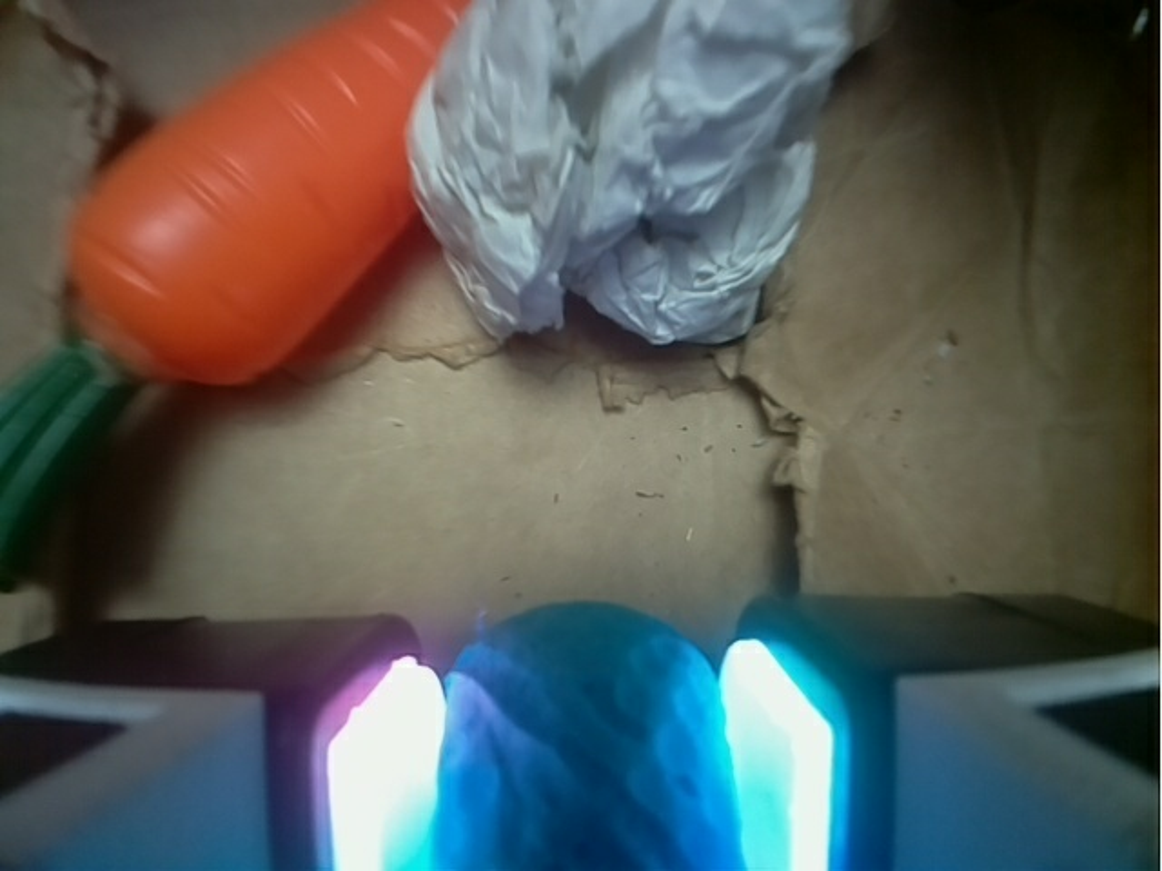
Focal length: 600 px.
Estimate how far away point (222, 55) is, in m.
0.085
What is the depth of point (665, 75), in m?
0.048
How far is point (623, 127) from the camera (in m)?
0.052
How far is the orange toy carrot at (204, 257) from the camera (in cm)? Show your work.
True size ≈ 2.9 cm
Edges: (122, 157), (285, 357)
Size in the image = √((285 − 122)² + (357 − 157)²) = 258 px
Depth = focal length × true size ÷ size in the image = 600 × 2.9 ÷ 258 = 6.7 cm
